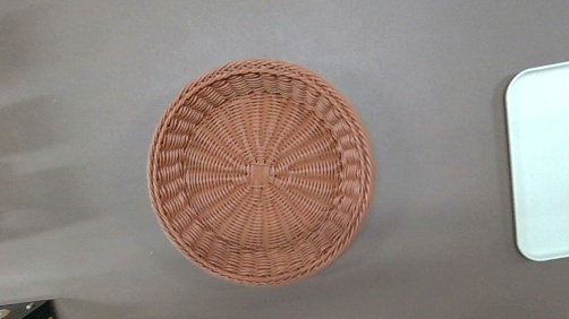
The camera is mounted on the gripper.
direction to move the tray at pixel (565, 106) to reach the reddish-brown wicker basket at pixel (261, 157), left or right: left
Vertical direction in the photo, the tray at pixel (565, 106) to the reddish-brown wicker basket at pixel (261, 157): down.
